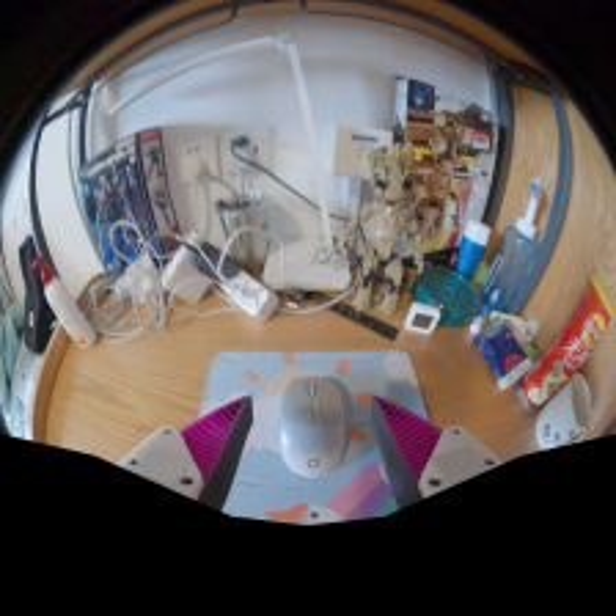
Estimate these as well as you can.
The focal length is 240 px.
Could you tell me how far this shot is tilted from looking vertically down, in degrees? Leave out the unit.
45

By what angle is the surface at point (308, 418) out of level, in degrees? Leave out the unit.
5

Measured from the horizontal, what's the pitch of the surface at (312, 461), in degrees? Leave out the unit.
47

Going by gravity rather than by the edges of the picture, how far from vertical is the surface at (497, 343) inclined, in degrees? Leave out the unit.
82

